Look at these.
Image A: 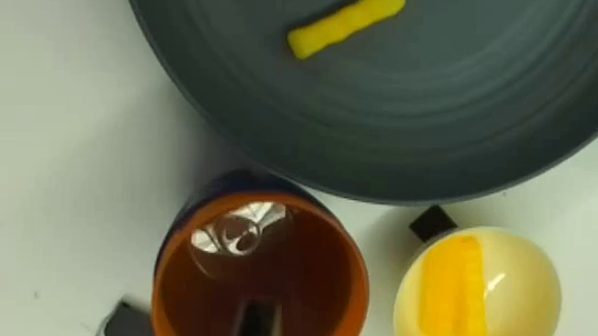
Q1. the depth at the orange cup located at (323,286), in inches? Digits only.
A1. 12.7

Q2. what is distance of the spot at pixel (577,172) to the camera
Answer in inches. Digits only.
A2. 15.8

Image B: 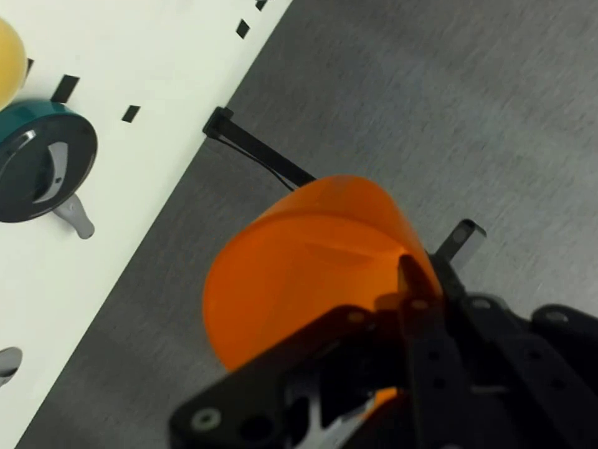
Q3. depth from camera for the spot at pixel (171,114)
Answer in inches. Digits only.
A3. 24.3

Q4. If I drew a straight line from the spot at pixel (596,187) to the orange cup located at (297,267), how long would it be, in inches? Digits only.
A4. 41.7

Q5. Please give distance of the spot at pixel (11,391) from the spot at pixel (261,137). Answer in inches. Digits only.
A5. 30.9

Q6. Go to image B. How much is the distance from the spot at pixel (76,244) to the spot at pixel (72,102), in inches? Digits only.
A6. 8.7

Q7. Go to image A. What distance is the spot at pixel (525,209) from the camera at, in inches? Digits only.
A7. 15.9

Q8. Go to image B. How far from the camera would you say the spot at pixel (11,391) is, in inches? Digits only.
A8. 27.7

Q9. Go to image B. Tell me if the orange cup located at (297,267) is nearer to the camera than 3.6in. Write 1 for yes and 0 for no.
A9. 0

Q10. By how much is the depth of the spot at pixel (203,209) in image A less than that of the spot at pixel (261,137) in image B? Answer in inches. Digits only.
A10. 37.0

